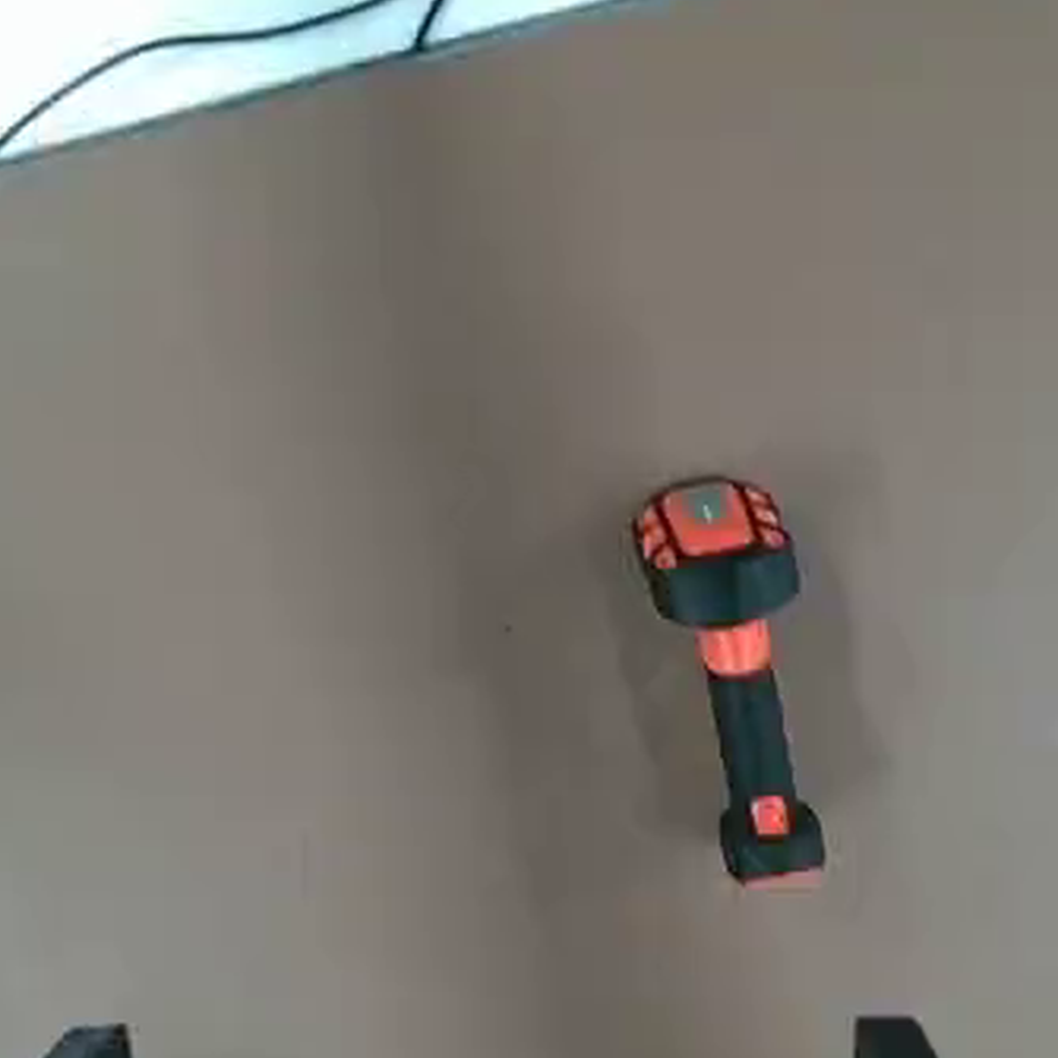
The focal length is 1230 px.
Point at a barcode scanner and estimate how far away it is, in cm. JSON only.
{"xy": [756, 724], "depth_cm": 56.8}
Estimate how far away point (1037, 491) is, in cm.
62.3
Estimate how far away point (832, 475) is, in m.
0.626
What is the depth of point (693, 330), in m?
0.625
